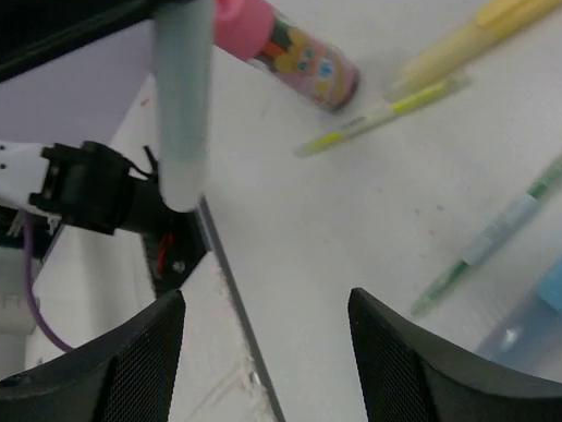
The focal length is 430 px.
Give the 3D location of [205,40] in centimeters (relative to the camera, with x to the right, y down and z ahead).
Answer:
(-2.0, -4.4, 11.4)

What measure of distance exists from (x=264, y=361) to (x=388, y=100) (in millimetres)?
226

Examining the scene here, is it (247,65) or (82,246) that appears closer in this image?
(247,65)

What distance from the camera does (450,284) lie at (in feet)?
0.815

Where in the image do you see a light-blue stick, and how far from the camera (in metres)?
(557, 291), 0.196 metres

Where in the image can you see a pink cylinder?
[284, 45]

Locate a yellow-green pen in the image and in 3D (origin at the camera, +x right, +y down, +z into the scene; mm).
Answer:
(377, 116), at (70, -69, 320)

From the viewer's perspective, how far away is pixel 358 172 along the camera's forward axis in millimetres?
326

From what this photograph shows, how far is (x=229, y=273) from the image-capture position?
1.368 ft

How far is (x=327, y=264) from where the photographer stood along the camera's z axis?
324 mm

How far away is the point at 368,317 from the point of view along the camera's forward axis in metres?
0.120

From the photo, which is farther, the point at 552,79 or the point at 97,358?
the point at 552,79

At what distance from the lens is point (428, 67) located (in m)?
0.297

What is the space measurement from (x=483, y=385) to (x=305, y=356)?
26.1 centimetres

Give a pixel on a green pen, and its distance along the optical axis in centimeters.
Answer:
[508, 218], 23.5 centimeters

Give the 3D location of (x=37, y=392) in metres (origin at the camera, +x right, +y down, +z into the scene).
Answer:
(-0.037, 0.027, 0.062)

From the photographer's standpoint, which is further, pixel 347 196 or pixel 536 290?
pixel 347 196

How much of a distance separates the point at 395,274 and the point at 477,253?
55 mm

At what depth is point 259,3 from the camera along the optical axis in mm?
285

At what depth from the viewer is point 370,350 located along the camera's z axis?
4.60 inches

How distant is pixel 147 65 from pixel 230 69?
9.41 inches

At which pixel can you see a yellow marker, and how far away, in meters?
(480, 17), 0.266 meters
